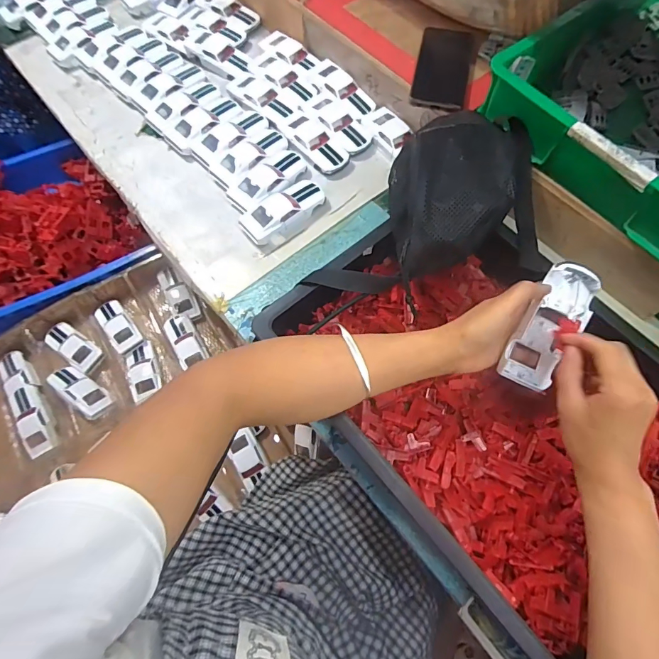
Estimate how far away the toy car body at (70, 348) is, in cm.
77.1
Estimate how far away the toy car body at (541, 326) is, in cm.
41.9
